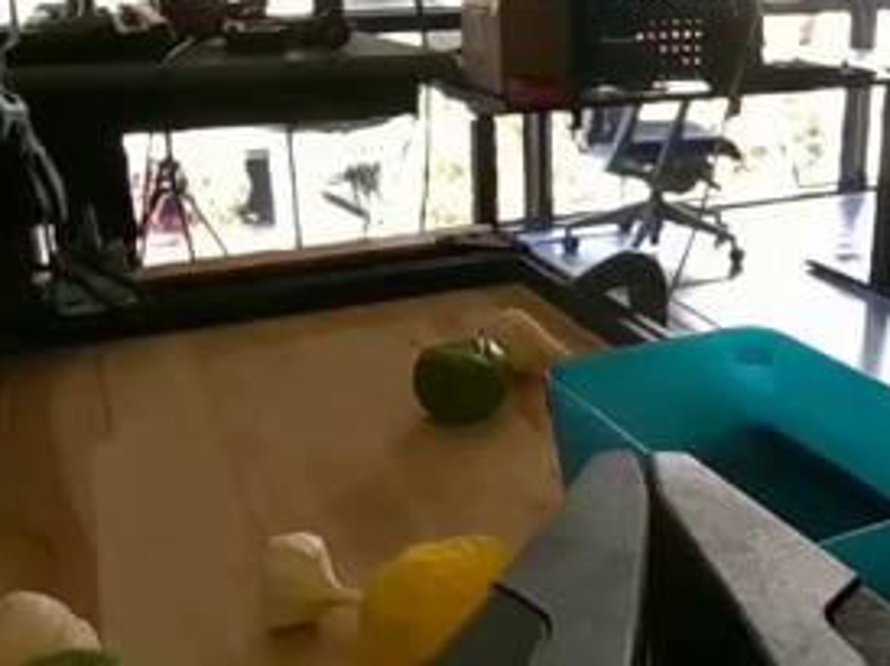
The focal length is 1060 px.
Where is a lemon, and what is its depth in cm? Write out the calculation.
Location: (427, 589)
Opposite edges: (361, 657), (480, 537)
Size in pixels = sqrt((480 - 361)^2 + (657 - 537)^2) = 169 px
Physical size ≈ 5.7 cm
Depth = focal length * physical size / size in pixels = 1060 * 5.7 / 169 = 35.8 cm
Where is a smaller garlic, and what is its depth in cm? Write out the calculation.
Location: (303, 589)
Opposite edges: (280, 538), (317, 617)
Size in pixels = sqrt((317 - 280)^2 + (617 - 538)^2) = 87 px
Physical size ≈ 3.3 cm
Depth = focal length * physical size / size in pixels = 1060 * 3.3 / 87 = 40.2 cm
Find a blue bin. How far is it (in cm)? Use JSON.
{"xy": [751, 384], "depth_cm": 52.2}
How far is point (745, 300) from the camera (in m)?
3.444
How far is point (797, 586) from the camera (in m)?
0.074
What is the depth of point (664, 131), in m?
3.723
